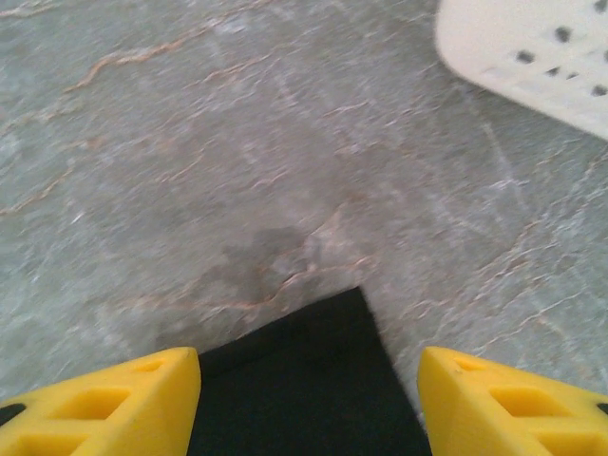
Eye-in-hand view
How much deeper does the point at (422, 330) sit in the image than the point at (108, 386)?
A. 10 cm
B. 7 cm
C. 5 cm
C.
Please compute the straight-line distance between the point at (108, 386) and the point at (17, 230).
A. 41 cm
B. 7 cm
C. 12 cm
D. 23 cm
B.
Checking: how far is the point at (429, 323) from my camera right now?
A. 24 cm
B. 47 cm
C. 12 cm
D. 6 cm
C.
How far away does the point at (60, 375) sit from the point where this was shot?
A. 5 cm
B. 11 cm
B.
Now find how far the point at (60, 375) is from the point at (422, 330).
A. 5 cm
B. 11 cm
B.
How far away from the viewer does the point at (165, 409) sit?
A. 7 cm
B. 16 cm
A.
what is distance of the point at (17, 230) to the camera
A. 8 cm
B. 11 cm
B.
Check: the point at (507, 38) nearer than 23 cm to camera?
A. No
B. Yes
B.
